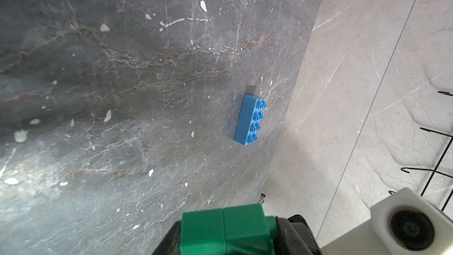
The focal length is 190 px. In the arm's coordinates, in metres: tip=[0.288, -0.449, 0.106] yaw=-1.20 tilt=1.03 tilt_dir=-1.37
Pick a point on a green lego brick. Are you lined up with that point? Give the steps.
Green lego brick: at (224, 239)
Going straight down, the gripper lands at: (124, 163)
Gap right in the picture: about -0.012 m, ignoring height (the point only appears right of the landing spot because of the viewpoint)
Gap up in the picture: about 0.021 m, ignoring height (the point only appears below the landing spot because of the viewpoint)
Picture right, in the arm's axes = (cos(yaw), sin(yaw)) = (cos(-1.20), sin(-1.20)) = (0.362, -0.932)
Picture up, in the arm's axes = (-sin(yaw), cos(yaw)) = (0.932, 0.362)
Move = gap right * picture right + gap up * picture up = -0.012 * (0.362, -0.932) + 0.021 * (0.932, 0.362) = (0.015, 0.019) m
Target = tip + move = (0.288, -0.449) + (0.015, 0.019) = (0.303, -0.430) m
Length of the move = sqrt(0.015^2 + 0.019^2) = 0.024 m
Lined up (within 0.02 m)? 0.024 >= 0.02, so no
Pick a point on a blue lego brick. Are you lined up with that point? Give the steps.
Blue lego brick: at (248, 120)
Going straight down, the gripper lands at: (124, 163)
Gap right in the picture: about 0.151 m
Gap up in the picture: about -0.047 m, ignoring height (the point only appears above the landing spot because of the viewpoint)
Picture right, in the arm's axes = (cos(yaw), sin(yaw)) = (cos(-1.20), sin(-1.20)) = (0.362, -0.932)
Picture up, in the arm's axes = (-sin(yaw), cos(yaw)) = (0.932, 0.362)
Move = gap right * picture right + gap up * picture up = 0.151 * (0.362, -0.932) + (-0.047) * (0.932, 0.362) = (0.011, -0.158) m
Target = tip + move = (0.288, -0.449) + (0.011, -0.158) = (0.299, -0.607) m
Length of the move = sqrt(0.011^2 + (-0.158)^2) = 0.158 m
Lined up (within 0.02 m)? 0.158 >= 0.02, so no
